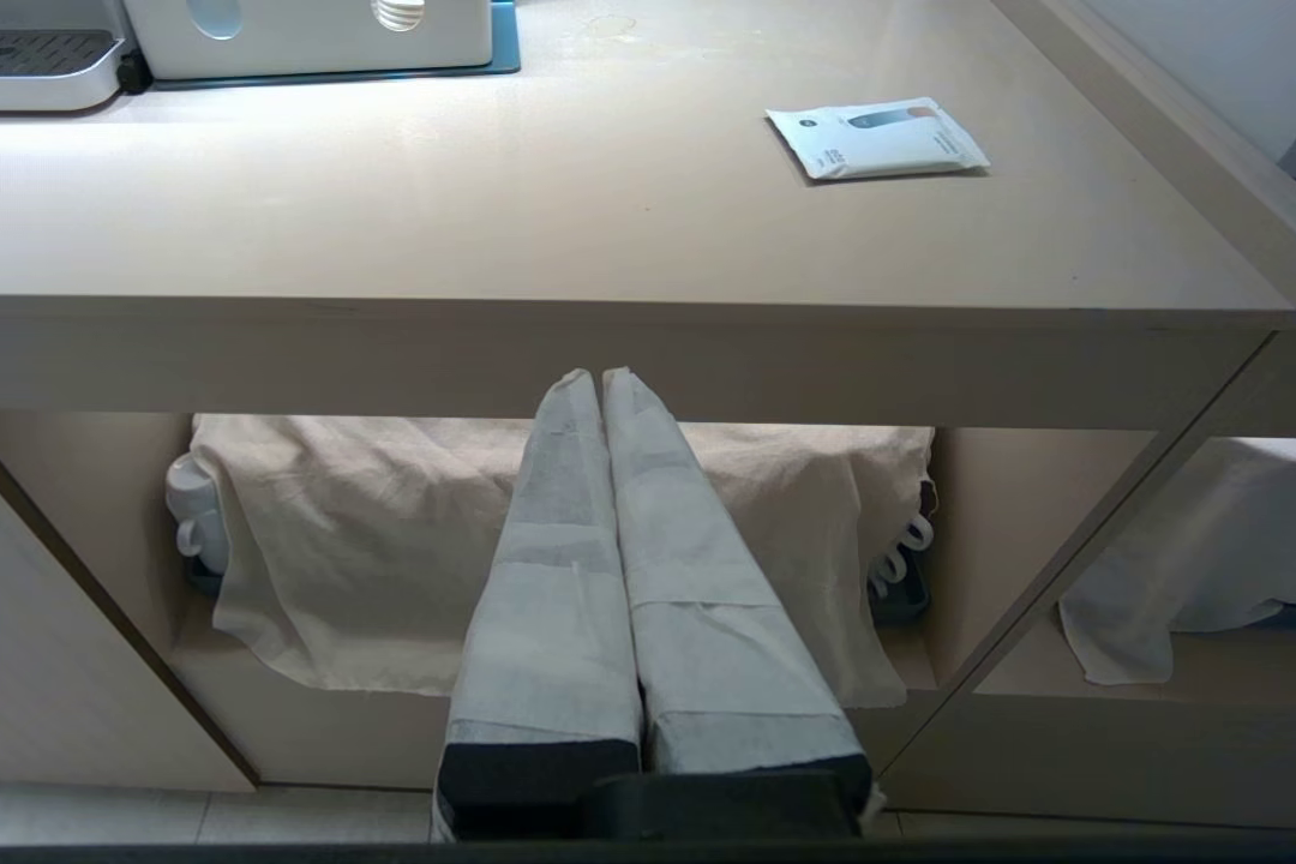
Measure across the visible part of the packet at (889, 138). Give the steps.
True span ≈ 12.0 cm
Edge pixels: (791, 146), (966, 132)
Apparent span = √((966 − 791)² + (146 − 132)²) = 176 px
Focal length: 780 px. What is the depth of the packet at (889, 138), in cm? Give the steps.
Distance from the camera = focal length × true span / apparent span = 780 × 12.0 / 176 = 53.2 cm
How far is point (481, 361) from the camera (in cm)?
45.5
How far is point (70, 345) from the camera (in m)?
0.470
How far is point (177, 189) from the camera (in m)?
0.514
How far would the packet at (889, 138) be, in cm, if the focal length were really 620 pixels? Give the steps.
Distance from the camera = focal length × true span / apparent span = 620 × 12.0 / 176 = 42.3 cm
